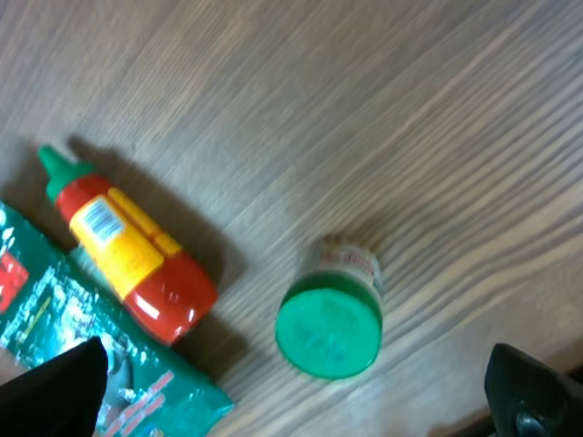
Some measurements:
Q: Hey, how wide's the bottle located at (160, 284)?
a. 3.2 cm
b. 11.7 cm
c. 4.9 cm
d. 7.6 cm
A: c.
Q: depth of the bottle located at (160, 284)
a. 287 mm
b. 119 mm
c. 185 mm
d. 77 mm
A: a.
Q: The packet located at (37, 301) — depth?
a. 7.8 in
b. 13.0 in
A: b.
